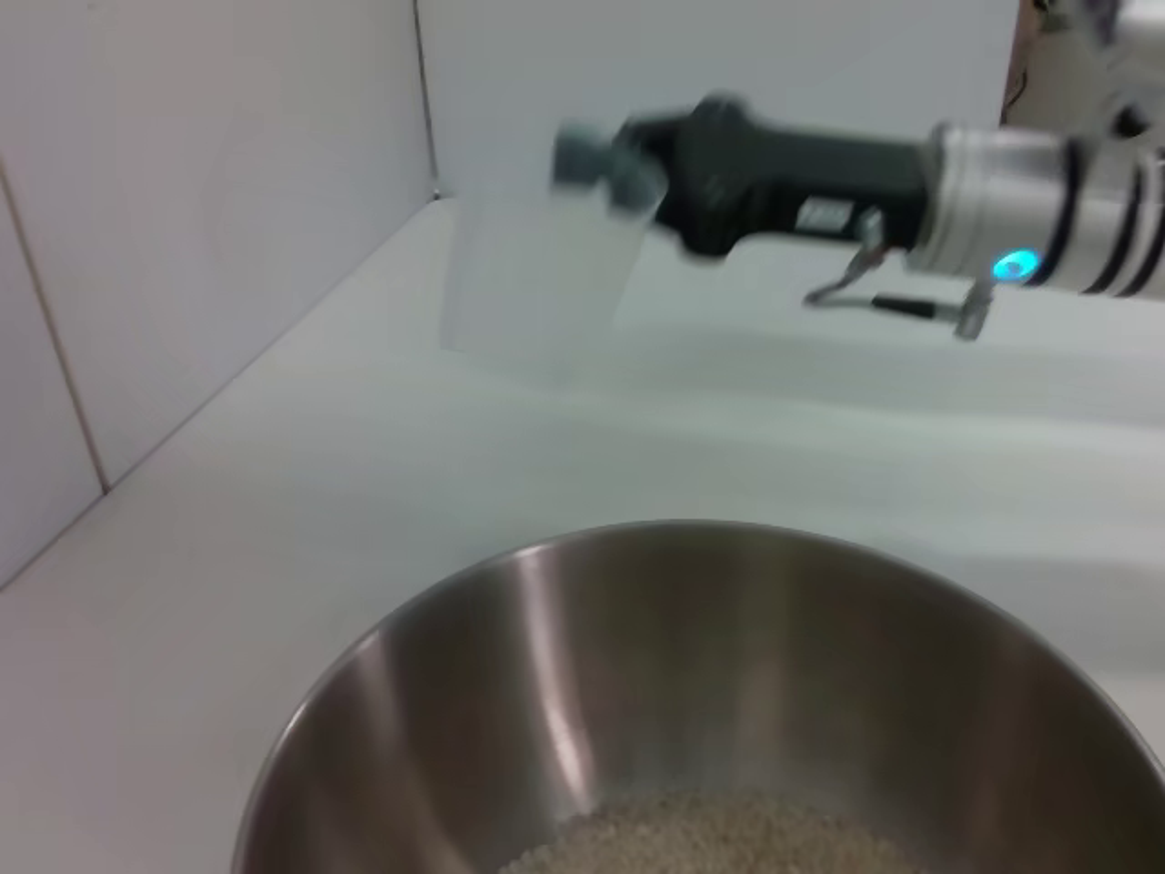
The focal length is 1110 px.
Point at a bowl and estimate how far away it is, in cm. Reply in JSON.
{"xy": [588, 669], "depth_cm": 36.5}
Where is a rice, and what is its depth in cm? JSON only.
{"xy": [688, 833], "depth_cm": 35.6}
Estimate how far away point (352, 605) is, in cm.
46.2
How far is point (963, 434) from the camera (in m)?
0.545
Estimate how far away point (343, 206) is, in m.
0.719
